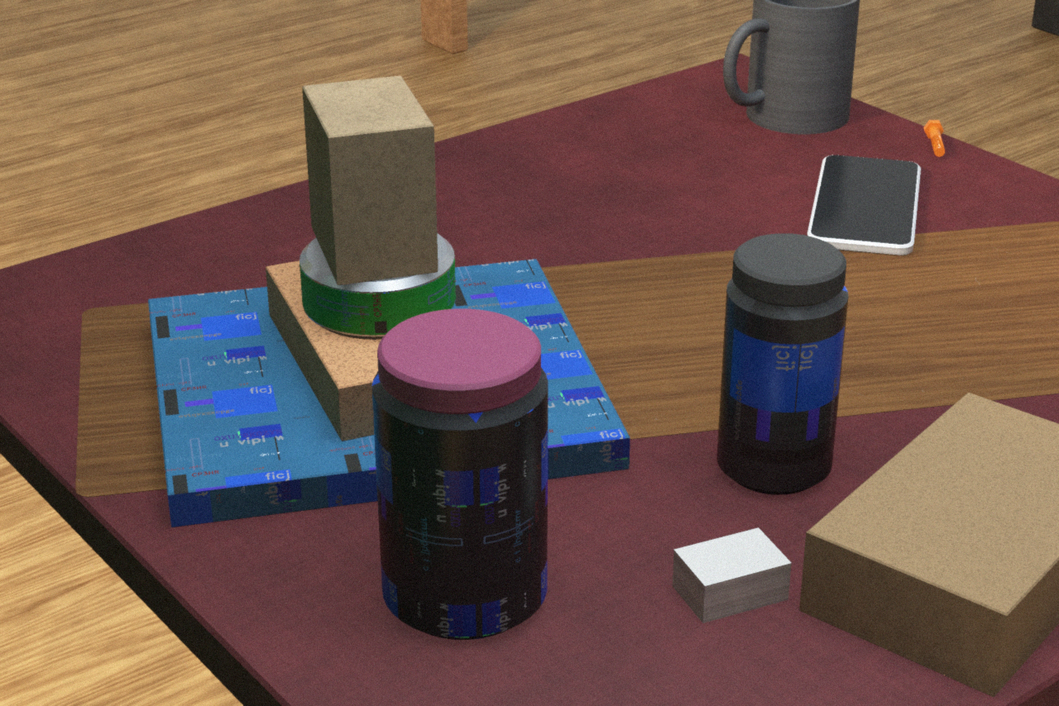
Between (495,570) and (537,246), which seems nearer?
(495,570)

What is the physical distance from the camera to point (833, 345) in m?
0.91

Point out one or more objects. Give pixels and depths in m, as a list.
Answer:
- jar [462,472]: 0.788 m
- bolt [935,136]: 1.340 m

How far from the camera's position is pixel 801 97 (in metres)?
1.35

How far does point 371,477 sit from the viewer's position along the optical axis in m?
0.93

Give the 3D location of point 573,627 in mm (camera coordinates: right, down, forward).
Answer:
(21, 128, 849)

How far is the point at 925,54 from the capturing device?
3.37m

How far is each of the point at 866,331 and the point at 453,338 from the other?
37.7 cm

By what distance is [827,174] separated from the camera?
1.28 m

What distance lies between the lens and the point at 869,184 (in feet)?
4.16

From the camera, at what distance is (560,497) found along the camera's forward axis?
943mm

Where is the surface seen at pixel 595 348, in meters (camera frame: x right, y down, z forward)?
(0.039, -0.003, 1.081)

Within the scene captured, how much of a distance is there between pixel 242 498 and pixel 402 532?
13.6 centimetres

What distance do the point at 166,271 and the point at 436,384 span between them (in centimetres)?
44.8

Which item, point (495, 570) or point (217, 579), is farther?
point (217, 579)

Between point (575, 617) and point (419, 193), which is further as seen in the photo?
point (419, 193)

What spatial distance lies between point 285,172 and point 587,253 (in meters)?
1.77

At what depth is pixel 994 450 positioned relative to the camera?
89.5cm
